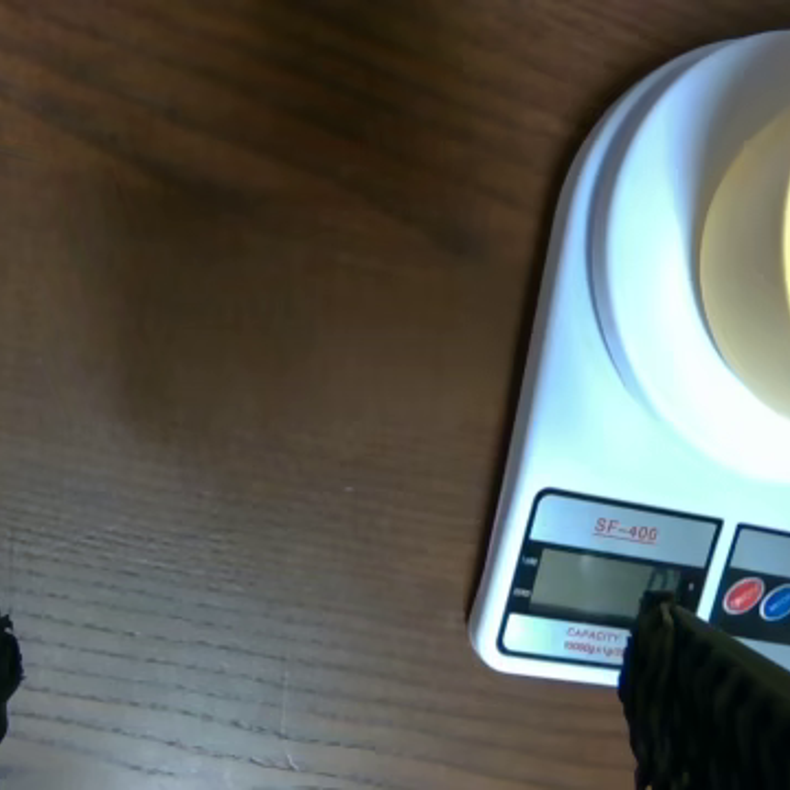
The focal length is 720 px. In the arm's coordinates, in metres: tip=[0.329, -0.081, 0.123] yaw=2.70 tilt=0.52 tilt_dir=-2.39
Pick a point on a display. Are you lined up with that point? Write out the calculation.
Display: at (589, 582)
Going straight down, the gripper lands at: (237, 512)
Offset right in the image ≈ 0.111 m
Offset up in the image ≈ -0.022 m
Image right, in the arm's axes = (cos(yaw), sin(yaw)) = (cos(2.70), sin(2.70)) = (-0.904, 0.427)
Image up, in the arm's axes = (-sin(yaw), cos(yaw)) = (-0.427, -0.904)
Move = offset right × image right + offset up × image up = 0.111 × (-0.904, 0.427) + (-0.022) × (-0.427, -0.904) = (-0.091, 0.067) m
Goal = tip + move = (0.329, -0.081) + (-0.091, 0.067) = (0.238, -0.014) m
Distance to move = √((-0.091)² + 0.067²) = 0.113 m
Lined up (within 0.02 m)? 0.113 ≥ 0.02, so no
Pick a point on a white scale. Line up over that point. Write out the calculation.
White scale: at (676, 494)
Going straight down, the gripper lands at: (237, 512)
Offset right in the image ≈ 0.140 m
Offset up in the image ≈ 0.006 m
Image right, in the arm's axes = (cos(yaw), sin(yaw)) = (cos(2.70), sin(2.70)) = (-0.904, 0.427)
Image up, in the arm's axes = (-sin(yaw), cos(yaw)) = (-0.427, -0.904)
Move = offset right × image right + offset up × image up = 0.140 × (-0.904, 0.427) + 0.006 × (-0.427, -0.904) = (-0.129, 0.054) m
Goal = tip + move = (0.329, -0.081) + (-0.129, 0.054) = (0.200, -0.027) m
Distance to move = √((-0.129)² + 0.054²) = 0.140 m
Lined up already (within 0.02 m)? 0.140 ≥ 0.02, so no
